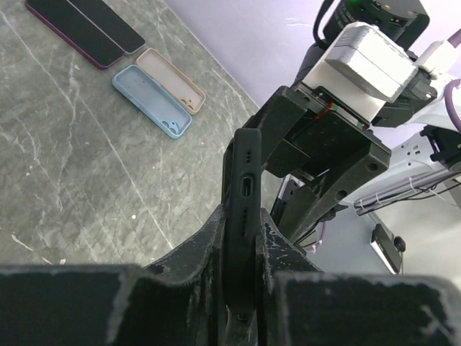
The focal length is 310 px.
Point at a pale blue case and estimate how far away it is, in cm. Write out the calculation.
Location: (134, 83)
Edge pixels: (120, 71), (186, 129)
Size in the image = √((186 − 120)² + (129 − 71)²) = 88 px
Actual size ≈ 15.6 cm
Depth = focal length × actual size ÷ size in the image = 310 × 15.6 ÷ 88 = 55.0 cm
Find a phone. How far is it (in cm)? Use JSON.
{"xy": [60, 16], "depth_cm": 51.6}
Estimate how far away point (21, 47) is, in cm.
45.6
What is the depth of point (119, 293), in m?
0.036
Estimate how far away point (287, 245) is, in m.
0.095
